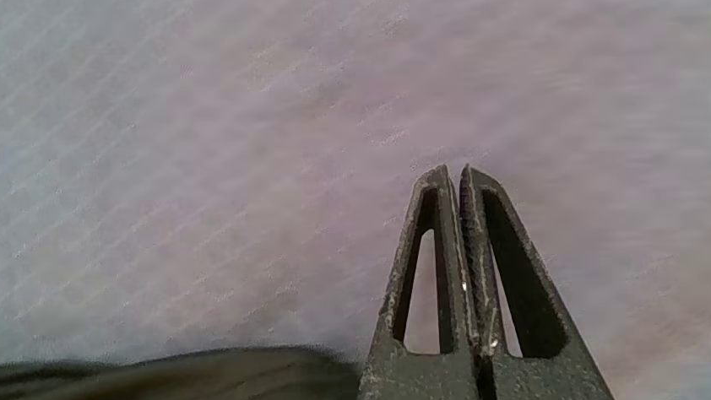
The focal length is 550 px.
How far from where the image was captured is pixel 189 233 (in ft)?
0.507

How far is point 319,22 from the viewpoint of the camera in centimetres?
13.5

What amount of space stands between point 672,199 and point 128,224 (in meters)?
0.142

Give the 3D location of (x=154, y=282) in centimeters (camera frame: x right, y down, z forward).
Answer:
(-5.6, 2.3, 16.0)

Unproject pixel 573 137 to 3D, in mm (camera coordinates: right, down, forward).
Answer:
(51, -15, 122)

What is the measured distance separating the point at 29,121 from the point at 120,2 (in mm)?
44

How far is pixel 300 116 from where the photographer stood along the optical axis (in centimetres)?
13.9

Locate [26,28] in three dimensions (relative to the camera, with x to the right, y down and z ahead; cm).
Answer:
(-8.9, -4.7, 15.6)

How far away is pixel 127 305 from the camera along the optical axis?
0.163 m

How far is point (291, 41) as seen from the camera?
137 millimetres

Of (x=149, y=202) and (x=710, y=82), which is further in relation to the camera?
(x=149, y=202)

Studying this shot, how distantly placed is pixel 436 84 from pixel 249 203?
0.058 meters

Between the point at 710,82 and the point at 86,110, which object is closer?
the point at 710,82

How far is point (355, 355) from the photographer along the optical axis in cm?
14.8

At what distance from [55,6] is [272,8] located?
0.203ft

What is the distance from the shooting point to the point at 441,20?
0.417 feet

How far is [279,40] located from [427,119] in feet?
0.140

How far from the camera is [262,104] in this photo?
14.2 centimetres

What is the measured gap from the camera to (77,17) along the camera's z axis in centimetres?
15.2

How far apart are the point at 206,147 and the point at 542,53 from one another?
89 mm
